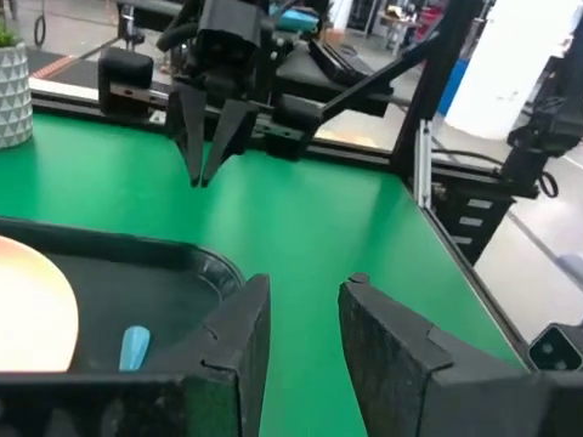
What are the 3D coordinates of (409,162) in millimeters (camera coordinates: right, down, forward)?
(215, -103, 733)

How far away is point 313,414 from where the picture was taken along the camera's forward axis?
0.971 feet

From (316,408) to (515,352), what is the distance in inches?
9.08

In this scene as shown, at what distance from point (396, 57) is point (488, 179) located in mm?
314

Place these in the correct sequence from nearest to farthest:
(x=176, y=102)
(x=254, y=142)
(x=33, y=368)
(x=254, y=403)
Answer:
1. (x=254, y=403)
2. (x=33, y=368)
3. (x=176, y=102)
4. (x=254, y=142)

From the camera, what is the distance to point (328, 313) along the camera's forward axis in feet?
1.272

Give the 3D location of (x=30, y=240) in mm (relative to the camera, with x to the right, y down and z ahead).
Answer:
(-248, 21, 358)

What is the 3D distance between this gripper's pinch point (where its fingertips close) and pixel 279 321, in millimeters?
266

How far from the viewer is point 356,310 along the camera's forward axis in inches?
3.50

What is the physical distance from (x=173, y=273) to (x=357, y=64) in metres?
0.955

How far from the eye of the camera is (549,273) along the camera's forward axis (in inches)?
97.17

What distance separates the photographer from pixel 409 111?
28.32 inches

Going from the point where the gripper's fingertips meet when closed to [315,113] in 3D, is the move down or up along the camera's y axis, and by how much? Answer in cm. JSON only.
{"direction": "up", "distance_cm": 11.2}

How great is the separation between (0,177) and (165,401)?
0.536 meters

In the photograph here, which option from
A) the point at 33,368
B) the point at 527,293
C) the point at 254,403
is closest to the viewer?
the point at 254,403

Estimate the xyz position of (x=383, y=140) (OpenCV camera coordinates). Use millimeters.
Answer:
(192, -166, 846)

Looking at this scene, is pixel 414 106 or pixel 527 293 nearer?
pixel 414 106

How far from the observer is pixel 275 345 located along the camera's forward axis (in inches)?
13.40

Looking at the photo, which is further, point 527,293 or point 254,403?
point 527,293

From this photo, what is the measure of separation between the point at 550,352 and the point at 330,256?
23.0cm

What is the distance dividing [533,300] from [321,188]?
2063 mm

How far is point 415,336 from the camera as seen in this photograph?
0.231 feet

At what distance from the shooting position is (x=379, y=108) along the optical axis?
1.037 metres

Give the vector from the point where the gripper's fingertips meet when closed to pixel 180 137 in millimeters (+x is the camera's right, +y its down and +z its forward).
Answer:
(-97, -88, 215)

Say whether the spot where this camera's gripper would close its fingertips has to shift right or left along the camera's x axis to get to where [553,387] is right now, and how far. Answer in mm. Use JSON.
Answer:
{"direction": "right", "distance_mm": 20}

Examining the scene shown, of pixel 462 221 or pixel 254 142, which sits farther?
pixel 462 221

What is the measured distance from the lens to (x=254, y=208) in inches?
20.62
